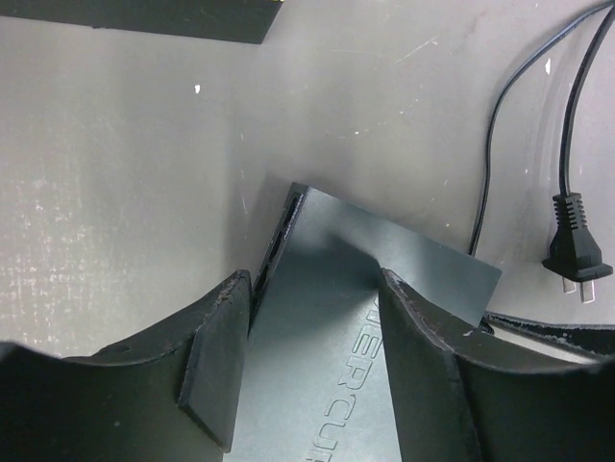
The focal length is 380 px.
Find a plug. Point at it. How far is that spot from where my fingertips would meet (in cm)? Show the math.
Where the fingertips would meet: pixel (314, 280), depth ≈ 14.9 cm
Plug: pixel (575, 255), depth ≈ 18.2 cm
Forward = object depth - fingertip depth = 18.2 - 14.9 = 3.3 cm
Right of the fingertips ≈ 12.8 cm
Down from the fingertips ≈ -0.7 cm
Total distance = sqrt(forward^2 + right^2 + down^2) = sqrt(3.3^2 + 12.8^2 + (-0.7)^2) = 13.2 cm
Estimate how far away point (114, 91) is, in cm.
13.4
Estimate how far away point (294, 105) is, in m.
0.153
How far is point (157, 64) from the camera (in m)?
0.136
